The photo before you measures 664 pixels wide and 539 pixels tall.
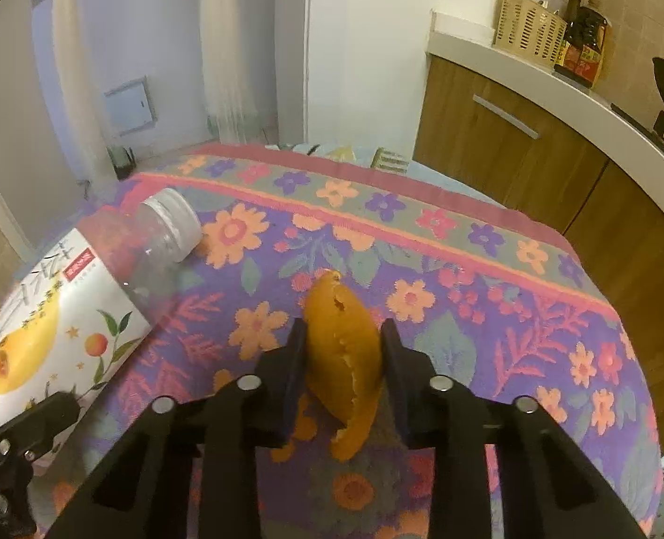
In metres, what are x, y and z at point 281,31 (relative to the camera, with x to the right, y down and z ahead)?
(-0.123, -0.536, 0.482)

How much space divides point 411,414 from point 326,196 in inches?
6.61

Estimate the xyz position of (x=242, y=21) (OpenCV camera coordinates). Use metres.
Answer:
(-0.240, -0.625, 0.504)

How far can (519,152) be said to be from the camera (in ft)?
1.118

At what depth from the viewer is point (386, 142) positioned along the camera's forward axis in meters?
0.575

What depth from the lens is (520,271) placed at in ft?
0.533

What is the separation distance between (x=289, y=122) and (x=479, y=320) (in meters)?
0.615

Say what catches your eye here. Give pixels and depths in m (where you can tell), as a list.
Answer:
- white fridge [366,48]: 0.394 m
- basket [531,32]
- orange peel [345,358]: 0.099 m
- floral cloth [488,292]: 0.153 m

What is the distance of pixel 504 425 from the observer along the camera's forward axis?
62 millimetres

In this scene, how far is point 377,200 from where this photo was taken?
0.204 meters

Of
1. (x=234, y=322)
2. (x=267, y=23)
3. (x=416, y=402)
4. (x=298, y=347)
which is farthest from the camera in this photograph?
(x=267, y=23)

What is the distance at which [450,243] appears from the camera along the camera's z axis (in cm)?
17.7

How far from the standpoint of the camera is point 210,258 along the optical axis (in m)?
0.171

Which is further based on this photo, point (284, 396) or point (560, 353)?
point (560, 353)

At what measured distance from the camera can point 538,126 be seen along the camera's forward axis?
0.288m

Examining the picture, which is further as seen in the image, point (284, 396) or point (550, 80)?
point (550, 80)

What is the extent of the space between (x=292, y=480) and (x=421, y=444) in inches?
2.64

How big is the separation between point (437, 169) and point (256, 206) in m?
0.483
